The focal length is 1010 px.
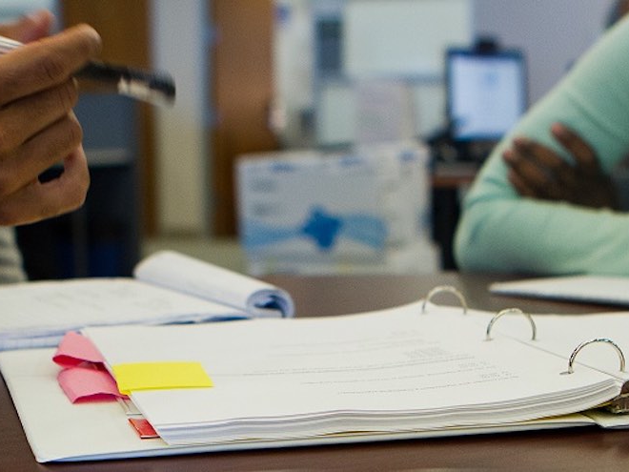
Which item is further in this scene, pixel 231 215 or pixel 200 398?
pixel 231 215

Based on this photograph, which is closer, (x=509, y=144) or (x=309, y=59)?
(x=509, y=144)

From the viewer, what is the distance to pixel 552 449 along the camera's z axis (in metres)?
0.47

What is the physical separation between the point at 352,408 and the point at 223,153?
266 inches

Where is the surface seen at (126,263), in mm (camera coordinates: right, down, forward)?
(-633, 93, 3405)

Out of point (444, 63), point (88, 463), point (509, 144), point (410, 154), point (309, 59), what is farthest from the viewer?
point (309, 59)

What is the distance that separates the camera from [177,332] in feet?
2.28

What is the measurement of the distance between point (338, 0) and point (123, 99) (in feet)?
15.0

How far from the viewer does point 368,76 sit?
274 inches

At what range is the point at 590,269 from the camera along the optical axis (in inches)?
45.7

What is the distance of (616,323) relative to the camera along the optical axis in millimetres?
740

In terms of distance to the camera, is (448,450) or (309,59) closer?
(448,450)

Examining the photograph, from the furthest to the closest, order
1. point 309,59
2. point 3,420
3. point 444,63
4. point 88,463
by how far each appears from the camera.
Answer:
point 309,59
point 444,63
point 3,420
point 88,463

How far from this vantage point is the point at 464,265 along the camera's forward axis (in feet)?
4.36

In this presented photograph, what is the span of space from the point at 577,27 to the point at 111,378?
13.3 ft

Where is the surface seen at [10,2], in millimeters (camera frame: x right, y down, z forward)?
(-2227, -1713, 7417)

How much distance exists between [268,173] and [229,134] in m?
4.34

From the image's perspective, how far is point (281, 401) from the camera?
0.49 metres

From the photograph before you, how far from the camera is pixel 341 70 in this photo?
24.8 feet

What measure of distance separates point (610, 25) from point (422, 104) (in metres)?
3.49

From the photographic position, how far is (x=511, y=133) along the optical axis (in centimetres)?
141

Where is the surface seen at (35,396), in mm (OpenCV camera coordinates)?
(-152, 87, 550)

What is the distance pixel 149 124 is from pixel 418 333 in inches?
261
